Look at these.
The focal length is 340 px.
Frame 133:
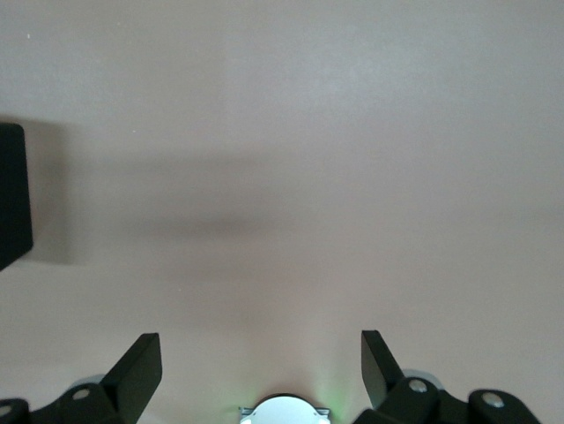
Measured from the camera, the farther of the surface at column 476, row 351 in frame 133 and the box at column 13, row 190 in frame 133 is the surface at column 476, row 351 in frame 133.
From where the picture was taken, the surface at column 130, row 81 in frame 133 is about 52.5 cm away.
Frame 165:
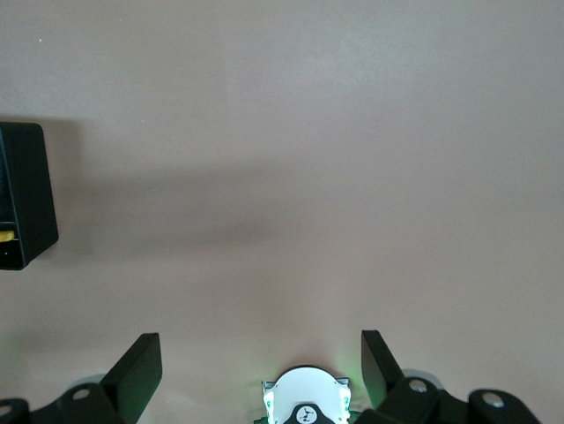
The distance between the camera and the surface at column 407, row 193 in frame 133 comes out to 57.0 cm.
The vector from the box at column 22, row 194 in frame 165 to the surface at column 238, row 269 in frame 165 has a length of 37.8 cm.
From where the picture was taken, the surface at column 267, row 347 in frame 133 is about 66.4 cm away.
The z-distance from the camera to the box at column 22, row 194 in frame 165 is 54.1 cm.
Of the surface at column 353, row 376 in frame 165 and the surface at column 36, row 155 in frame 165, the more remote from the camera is the surface at column 353, row 376 in frame 165.
